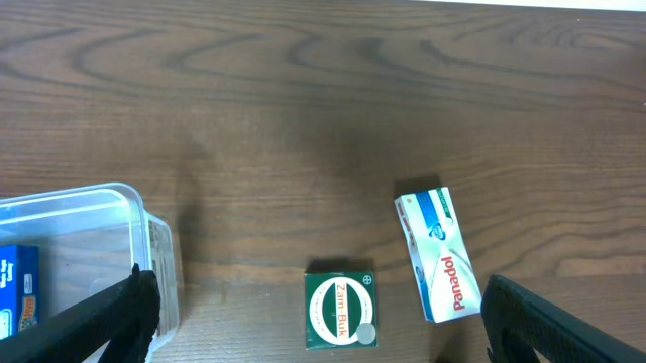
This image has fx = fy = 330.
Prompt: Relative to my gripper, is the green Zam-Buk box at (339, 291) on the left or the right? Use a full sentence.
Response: To bring the tool in line with the green Zam-Buk box at (339, 291), nudge it right.

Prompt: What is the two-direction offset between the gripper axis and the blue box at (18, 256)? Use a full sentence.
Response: In the end effector's frame, pointing the fingers straight at the blue box at (18, 256) calls for a shift of 25.3 cm left and 10.0 cm down.

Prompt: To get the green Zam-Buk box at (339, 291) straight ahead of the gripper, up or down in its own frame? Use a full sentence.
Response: In the gripper frame, the vertical direction toward the green Zam-Buk box at (339, 291) is down.

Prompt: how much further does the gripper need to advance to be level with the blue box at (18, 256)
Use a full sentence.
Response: The blue box at (18, 256) lies ahead of the gripper tips, along the gripper axis, by 14.6 cm.

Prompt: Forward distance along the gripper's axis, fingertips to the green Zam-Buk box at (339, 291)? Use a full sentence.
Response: The gripper's remaining advance to be level with the green Zam-Buk box at (339, 291) is 15.1 cm.

